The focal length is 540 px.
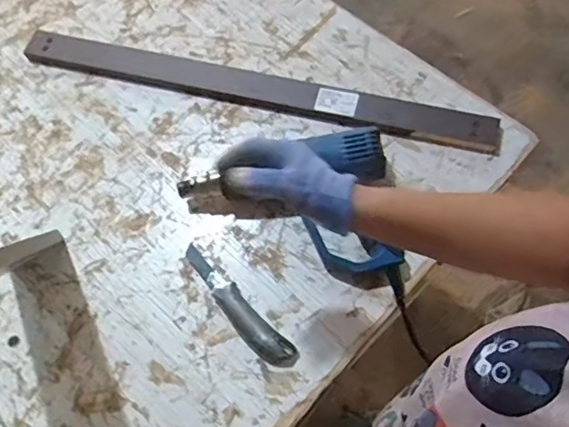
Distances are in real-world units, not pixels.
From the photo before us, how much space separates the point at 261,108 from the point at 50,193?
1.099 ft

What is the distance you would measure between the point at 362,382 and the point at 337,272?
0.793 meters

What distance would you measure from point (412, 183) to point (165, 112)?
392 mm

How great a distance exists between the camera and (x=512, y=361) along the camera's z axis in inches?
12.05

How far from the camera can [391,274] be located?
716 mm

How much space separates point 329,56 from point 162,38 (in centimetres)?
28.0

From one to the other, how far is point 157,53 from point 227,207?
0.300 meters

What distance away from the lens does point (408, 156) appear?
780 mm

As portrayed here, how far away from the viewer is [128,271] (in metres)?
0.753

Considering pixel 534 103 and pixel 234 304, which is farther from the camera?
pixel 534 103

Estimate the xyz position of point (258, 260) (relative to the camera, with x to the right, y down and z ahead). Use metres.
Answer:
(-0.035, 0.064, 0.743)

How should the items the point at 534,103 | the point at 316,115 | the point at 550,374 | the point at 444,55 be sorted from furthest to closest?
1. the point at 444,55
2. the point at 534,103
3. the point at 316,115
4. the point at 550,374

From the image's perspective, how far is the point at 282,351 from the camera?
682 mm

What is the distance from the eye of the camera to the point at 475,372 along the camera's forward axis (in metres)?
0.321

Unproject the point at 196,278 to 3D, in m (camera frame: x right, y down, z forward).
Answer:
(-0.118, 0.087, 0.737)

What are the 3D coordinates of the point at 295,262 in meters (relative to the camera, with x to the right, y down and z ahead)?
(0.015, 0.066, 0.737)

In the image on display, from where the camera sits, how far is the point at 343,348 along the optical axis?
0.687 meters

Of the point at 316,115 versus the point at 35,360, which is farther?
the point at 316,115

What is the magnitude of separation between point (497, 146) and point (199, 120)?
44.5 cm

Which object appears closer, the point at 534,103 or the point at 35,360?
the point at 35,360

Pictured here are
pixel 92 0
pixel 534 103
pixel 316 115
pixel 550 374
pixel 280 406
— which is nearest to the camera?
pixel 550 374

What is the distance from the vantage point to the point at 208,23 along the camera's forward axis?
0.914 meters

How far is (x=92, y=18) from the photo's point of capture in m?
0.945
